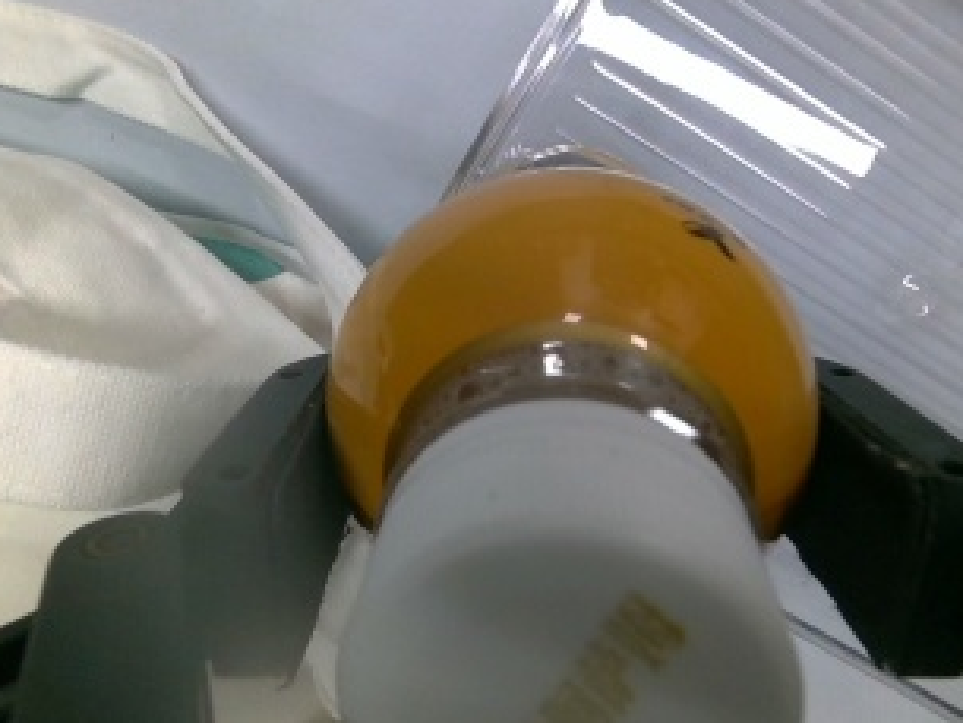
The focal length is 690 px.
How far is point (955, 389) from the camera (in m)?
0.212
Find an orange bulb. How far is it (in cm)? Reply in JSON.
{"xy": [573, 254], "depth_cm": 7.5}
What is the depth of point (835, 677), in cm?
24.8
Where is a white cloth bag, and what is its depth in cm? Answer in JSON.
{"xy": [52, 345], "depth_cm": 10.7}
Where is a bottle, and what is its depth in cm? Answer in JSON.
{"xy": [573, 383], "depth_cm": 6.7}
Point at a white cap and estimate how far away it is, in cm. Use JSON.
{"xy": [566, 610], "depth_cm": 5.3}
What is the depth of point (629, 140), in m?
0.193
